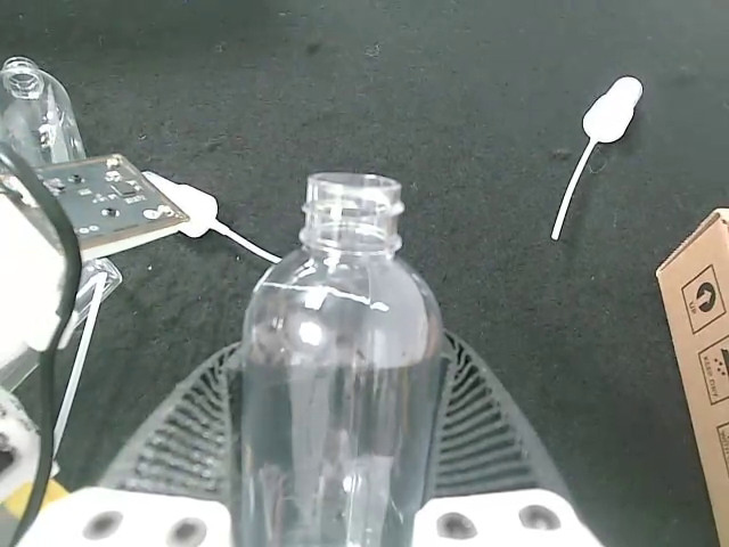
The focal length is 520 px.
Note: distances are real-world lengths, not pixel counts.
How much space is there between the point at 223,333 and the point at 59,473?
0.276ft

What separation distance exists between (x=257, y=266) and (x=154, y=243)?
53mm

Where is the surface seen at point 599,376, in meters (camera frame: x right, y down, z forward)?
(0.103, 0.046, 0.222)

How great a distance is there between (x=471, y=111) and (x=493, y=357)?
0.461 feet

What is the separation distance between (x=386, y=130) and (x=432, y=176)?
1.51 inches

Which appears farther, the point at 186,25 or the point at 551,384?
the point at 186,25

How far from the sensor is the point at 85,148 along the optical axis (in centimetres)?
28.0

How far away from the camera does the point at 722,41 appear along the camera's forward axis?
12.13 inches

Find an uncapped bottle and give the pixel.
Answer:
(341, 286)

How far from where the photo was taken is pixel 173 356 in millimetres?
230

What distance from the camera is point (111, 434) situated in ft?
0.71

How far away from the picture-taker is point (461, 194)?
0.26 meters

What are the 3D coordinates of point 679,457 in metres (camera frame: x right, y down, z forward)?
(0.128, 0.075, 0.207)

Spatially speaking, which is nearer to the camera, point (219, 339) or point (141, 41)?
point (219, 339)

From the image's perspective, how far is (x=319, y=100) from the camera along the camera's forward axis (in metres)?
0.29

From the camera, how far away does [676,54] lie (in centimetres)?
30.4

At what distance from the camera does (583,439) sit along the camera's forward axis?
211mm
